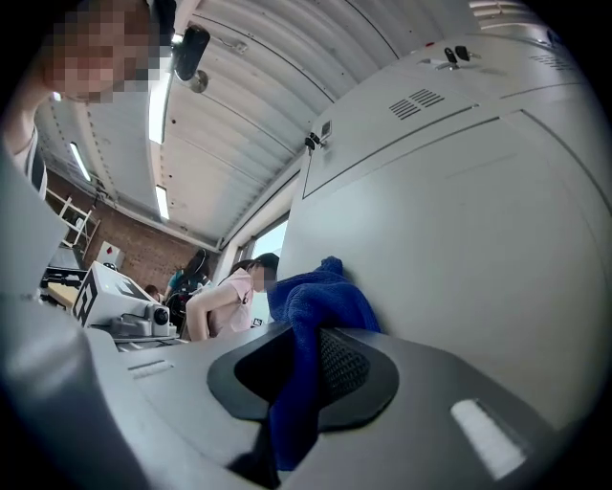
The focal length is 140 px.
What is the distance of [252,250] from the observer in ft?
9.574

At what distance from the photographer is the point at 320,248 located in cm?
15.3

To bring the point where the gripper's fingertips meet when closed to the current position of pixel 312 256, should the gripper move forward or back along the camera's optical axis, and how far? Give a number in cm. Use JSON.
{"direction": "forward", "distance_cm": 5.1}

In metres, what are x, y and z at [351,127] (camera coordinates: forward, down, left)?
(0.209, -0.212, -0.080)

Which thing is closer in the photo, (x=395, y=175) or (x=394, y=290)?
(x=394, y=290)

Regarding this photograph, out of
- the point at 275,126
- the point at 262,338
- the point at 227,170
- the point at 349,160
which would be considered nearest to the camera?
the point at 262,338

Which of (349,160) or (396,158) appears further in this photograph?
(349,160)

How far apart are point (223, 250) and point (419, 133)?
4.721 metres

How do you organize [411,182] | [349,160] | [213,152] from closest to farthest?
[411,182], [349,160], [213,152]

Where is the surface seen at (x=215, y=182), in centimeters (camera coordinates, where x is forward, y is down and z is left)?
(205.0, -106.6, 149.9)

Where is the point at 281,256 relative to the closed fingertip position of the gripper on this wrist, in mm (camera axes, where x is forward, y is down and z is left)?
(105, -39, 30)

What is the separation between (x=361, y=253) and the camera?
113 mm

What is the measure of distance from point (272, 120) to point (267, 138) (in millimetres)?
229

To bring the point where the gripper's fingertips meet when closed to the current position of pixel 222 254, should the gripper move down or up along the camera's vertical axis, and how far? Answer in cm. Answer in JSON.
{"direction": "down", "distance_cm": 16.3}

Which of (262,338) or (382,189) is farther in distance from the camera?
(382,189)

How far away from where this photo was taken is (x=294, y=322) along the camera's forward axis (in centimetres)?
9.3

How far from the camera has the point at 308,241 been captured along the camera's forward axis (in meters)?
0.174

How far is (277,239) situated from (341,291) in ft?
6.926

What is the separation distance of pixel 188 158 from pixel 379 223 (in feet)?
8.805

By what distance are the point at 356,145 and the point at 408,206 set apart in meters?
0.141

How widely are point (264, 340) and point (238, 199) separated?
2796 millimetres

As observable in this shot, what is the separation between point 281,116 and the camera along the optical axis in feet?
3.911

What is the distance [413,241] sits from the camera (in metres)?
0.084

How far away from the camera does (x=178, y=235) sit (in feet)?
10.913

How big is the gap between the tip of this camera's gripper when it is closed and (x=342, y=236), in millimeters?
80

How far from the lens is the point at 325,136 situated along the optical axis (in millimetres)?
277

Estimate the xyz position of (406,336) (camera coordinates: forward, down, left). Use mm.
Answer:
(65, 52, -58)
